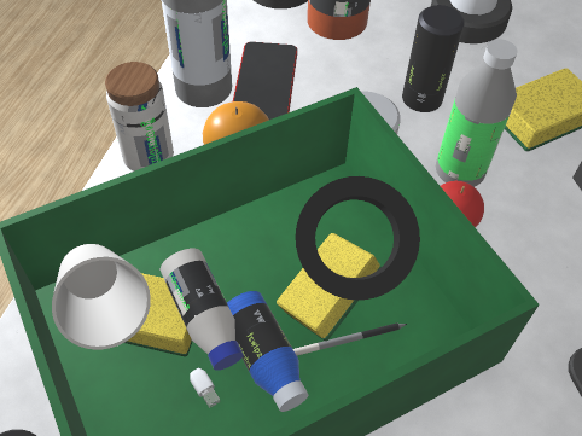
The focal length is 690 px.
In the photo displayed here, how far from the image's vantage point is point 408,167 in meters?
0.701

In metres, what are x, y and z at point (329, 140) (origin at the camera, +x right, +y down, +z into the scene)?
(0.043, -0.088, 0.789)

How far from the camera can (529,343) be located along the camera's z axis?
28.03 inches

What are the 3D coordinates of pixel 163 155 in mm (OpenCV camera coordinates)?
(-150, -74, 810)

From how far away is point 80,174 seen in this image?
1884mm

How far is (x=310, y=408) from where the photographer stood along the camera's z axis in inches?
26.12

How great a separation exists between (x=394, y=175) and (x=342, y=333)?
0.175 meters

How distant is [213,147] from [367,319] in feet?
0.781

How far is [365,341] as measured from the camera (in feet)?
2.315

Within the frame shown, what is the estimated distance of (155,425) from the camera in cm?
65.0

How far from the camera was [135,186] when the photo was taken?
2.244ft

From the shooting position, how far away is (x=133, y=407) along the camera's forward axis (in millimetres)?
660

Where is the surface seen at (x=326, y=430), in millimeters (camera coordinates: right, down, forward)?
(29, 175, 573)

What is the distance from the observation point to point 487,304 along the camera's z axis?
66.7 cm
